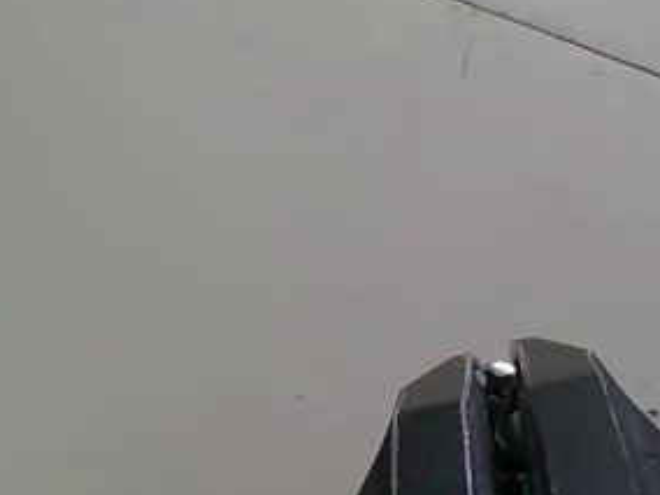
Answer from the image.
Along the viewing direction, how far away is the point at (584, 10)? Give it in cm. Roughly is fine. Number only. -> 17
Could you check which is nearer to the camera, the point at (280, 108) or the point at (628, 493)? -> point at (628, 493)
Next, the distance between the point at (407, 403) and the point at (284, 59). Give it in cm. Roughly is fine. Number only. -> 10
Does the point at (407, 403) fall at a range of less than 5 centimeters from the camera? (Y/N) -> N
Depth to the point at (321, 94), please. Give it in cm. Roughly is fine. Number only. -> 16
Let me know the depth of the point at (284, 59). Give it in cm. Roughly is fine. Number only. -> 17
Could you estimate how far the point at (438, 63) is from the camera? Give it in cm. Roughly is fine. Number only. -> 16
